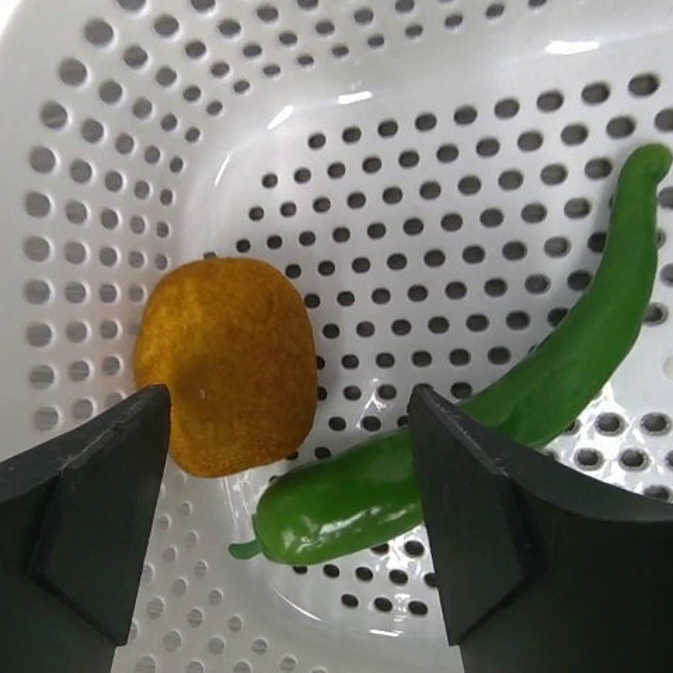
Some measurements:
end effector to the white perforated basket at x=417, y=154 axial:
7.6 cm.
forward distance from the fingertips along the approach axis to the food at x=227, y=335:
1.7 cm.
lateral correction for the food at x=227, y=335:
Left.
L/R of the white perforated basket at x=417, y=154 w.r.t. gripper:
Right.
